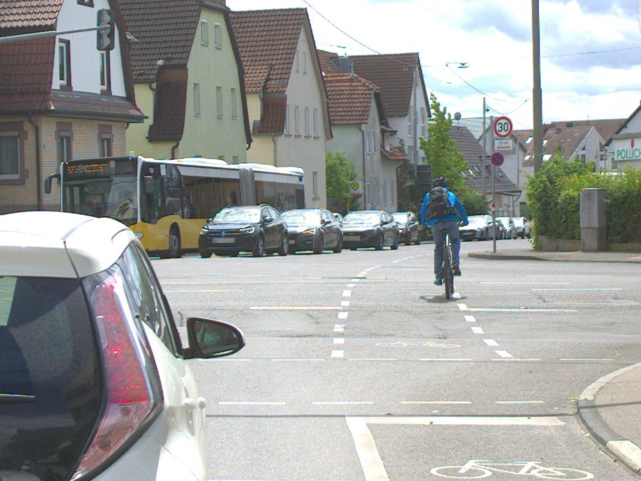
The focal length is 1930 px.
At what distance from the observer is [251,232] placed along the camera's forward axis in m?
53.8

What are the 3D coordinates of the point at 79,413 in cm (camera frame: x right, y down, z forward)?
(-61, 43, 485)

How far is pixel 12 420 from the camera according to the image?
16.0 ft

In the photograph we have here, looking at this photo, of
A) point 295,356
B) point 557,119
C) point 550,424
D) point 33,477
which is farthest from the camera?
point 557,119

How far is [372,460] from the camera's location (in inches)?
449

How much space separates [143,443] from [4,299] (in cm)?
53

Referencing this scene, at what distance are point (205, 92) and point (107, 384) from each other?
2806 inches

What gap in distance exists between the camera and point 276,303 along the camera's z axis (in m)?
26.7

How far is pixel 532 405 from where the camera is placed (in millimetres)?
14518

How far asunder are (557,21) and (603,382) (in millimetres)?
42243

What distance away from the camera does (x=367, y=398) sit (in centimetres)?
1488

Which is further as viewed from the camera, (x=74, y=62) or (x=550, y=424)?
(x=74, y=62)

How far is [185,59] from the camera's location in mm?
75488

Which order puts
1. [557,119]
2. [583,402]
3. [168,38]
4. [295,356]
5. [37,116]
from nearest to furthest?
[583,402], [295,356], [557,119], [37,116], [168,38]

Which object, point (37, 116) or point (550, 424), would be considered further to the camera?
point (37, 116)

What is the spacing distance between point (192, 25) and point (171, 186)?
23906 mm

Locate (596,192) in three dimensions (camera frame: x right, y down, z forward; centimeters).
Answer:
(712, -124, 4994)

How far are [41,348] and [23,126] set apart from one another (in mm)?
57942

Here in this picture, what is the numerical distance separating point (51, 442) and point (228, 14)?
7475 cm

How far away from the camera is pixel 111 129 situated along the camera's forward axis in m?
66.1

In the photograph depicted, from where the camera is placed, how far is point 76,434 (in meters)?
4.77

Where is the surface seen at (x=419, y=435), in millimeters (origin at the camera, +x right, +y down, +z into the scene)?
(648, 1267, 12649)

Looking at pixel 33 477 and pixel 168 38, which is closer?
pixel 33 477
